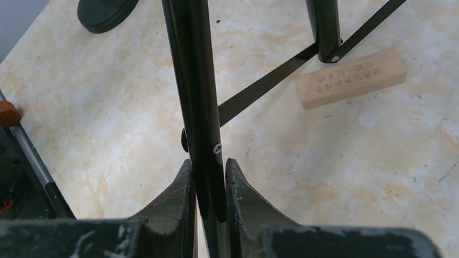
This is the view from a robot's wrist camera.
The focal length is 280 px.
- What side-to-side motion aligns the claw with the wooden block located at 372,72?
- About 115 mm to the right, I think.
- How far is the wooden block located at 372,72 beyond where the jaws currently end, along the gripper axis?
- Looks like 83 mm.
